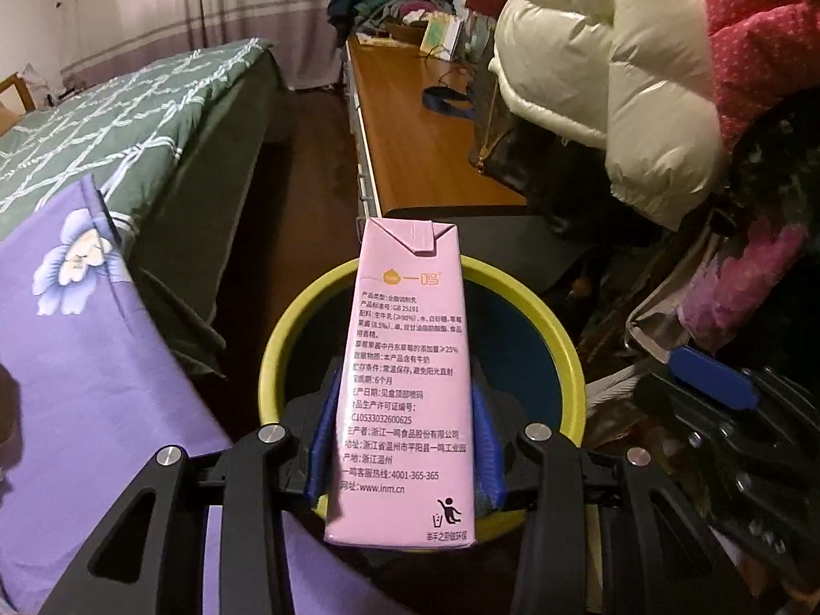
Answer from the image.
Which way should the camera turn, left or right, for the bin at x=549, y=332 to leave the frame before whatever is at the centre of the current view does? left
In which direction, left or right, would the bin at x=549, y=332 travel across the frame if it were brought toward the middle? left
